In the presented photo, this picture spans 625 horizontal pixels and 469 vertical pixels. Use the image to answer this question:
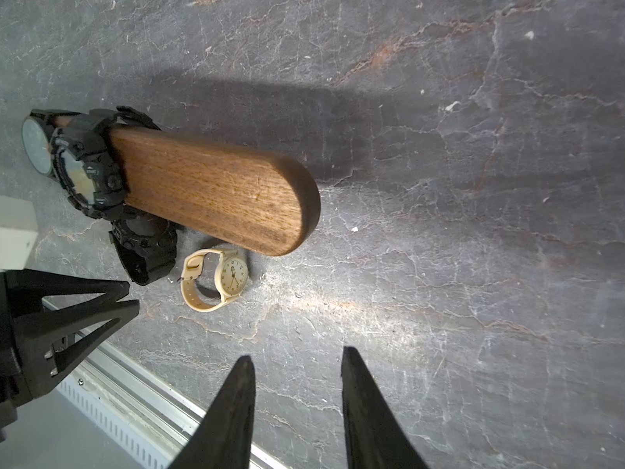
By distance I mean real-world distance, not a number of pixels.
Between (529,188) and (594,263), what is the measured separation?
50 mm

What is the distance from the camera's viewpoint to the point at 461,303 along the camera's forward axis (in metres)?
0.184

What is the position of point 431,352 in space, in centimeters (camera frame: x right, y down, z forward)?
(8.2, 7.7, 19.4)

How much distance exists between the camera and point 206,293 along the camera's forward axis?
0.260m

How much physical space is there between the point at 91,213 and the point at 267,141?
0.135 m

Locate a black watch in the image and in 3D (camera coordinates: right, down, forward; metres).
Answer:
(145, 247), at (-0.152, 0.011, 0.226)

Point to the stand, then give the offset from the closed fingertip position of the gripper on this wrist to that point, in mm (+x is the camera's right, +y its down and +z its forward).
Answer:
(216, 190), offset (-46, -70, 42)

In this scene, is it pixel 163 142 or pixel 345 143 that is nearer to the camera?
pixel 163 142

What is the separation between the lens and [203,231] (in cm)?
15.4

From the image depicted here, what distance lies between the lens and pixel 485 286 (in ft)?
0.584

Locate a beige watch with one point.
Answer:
(216,280)

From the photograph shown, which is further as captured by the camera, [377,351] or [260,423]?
[260,423]

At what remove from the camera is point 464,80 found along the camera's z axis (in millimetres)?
167

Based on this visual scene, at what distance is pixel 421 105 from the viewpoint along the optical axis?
0.579 ft

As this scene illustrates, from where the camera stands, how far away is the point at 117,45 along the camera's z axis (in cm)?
26.2

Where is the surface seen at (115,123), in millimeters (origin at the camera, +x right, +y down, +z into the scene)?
(-131, -69, 163)

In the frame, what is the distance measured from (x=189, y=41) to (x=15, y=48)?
1.092 ft

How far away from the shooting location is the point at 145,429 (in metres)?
0.319

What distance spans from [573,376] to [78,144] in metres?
0.320

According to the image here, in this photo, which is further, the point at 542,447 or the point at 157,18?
the point at 157,18
